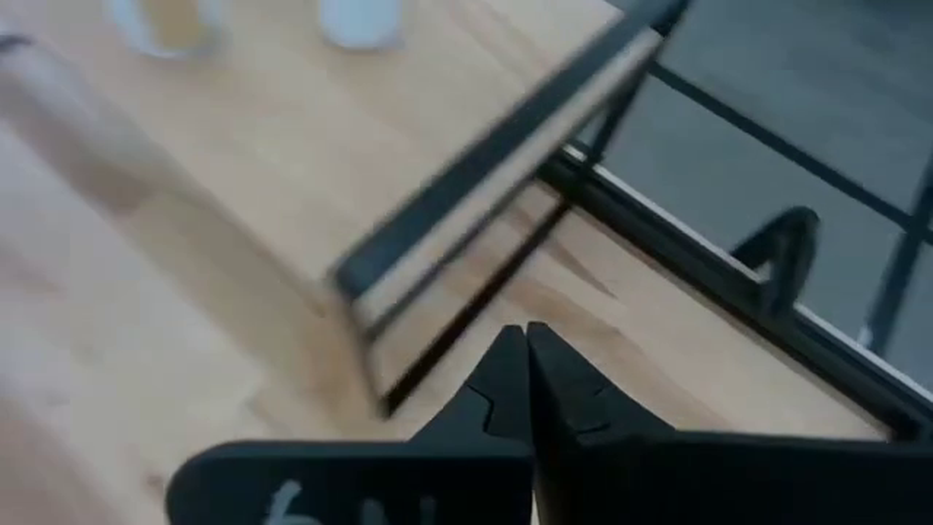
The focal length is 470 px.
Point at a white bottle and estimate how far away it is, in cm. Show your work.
Pixel: (360, 22)
Opposite edges: (321, 24), (400, 24)
Apparent size = 400 - 321 = 79 px
Real size ≈ 3.1 cm
Distance = focal length × real size / apparent size = 470 × 3.1 / 79 = 18.4 cm
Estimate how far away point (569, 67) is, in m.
0.19
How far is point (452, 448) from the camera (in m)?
0.04
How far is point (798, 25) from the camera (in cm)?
192.2
